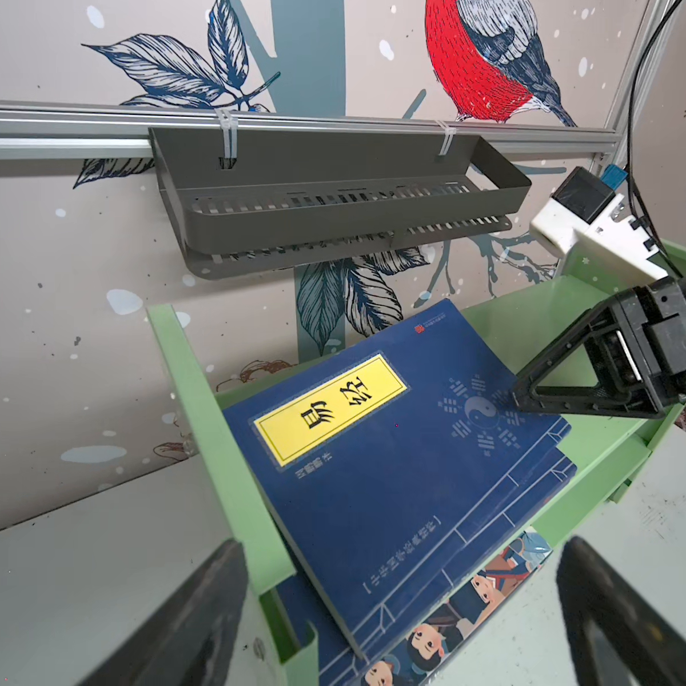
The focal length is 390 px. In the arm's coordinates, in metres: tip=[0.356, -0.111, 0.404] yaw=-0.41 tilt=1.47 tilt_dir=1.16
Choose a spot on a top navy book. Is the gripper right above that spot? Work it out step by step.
Top navy book: at (389, 463)
Where the gripper would land: below the picture
Offset right in the picture: about 0.003 m
Offset up in the picture: about 0.097 m
Picture right, in the arm's axes = (cos(yaw), sin(yaw)) = (cos(-0.41), sin(-0.41)) = (0.917, -0.399)
Picture up, in the arm's axes = (-sin(yaw), cos(yaw)) = (0.399, 0.917)
Move = offset right * picture right + offset up * picture up = 0.003 * (0.917, -0.399) + 0.097 * (0.399, 0.917) = (0.041, 0.088) m
Target = tip + move = (0.356, -0.111) + (0.041, 0.088) = (0.397, -0.023) m
Length of the move = sqrt(0.041^2 + 0.088^2) = 0.097 m
Lined up (within 0.02 m)? 0.097 >= 0.02, so no
